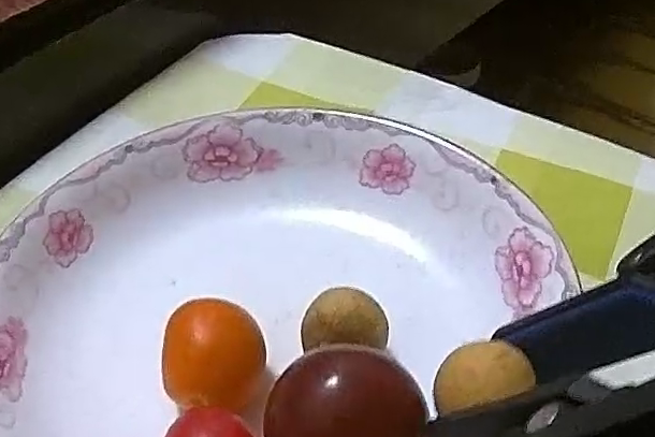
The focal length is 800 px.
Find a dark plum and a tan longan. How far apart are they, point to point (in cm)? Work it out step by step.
Dark plum: pixel (346, 424), depth ≈ 18.7 cm
Tan longan: pixel (344, 321), depth ≈ 22.3 cm
Gap across the image ≈ 2.5 cm
Depth gap = 22.3 − 18.7 = 3.6 cm
Total distance = √(gap across the image² + depth gap²) = √(2.5² + 3.6²) = 4.4 cm
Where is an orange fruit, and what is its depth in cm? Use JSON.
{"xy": [215, 351], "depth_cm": 21.8}
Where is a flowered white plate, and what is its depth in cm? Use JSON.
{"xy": [16, 278], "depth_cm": 25.2}
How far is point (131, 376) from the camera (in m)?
0.247
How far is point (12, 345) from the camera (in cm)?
24.1
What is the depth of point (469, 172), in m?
0.254
